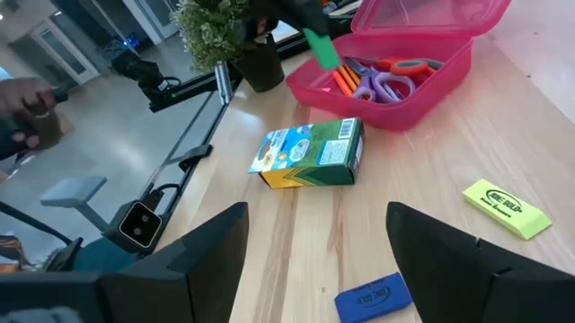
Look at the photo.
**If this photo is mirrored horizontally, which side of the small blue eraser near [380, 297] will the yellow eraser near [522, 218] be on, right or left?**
left

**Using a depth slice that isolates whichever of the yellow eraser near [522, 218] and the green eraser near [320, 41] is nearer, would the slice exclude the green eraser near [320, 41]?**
yes

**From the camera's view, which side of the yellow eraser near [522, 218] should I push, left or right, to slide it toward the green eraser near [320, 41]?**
right

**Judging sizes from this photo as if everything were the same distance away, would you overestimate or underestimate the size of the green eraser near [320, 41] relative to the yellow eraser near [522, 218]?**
underestimate

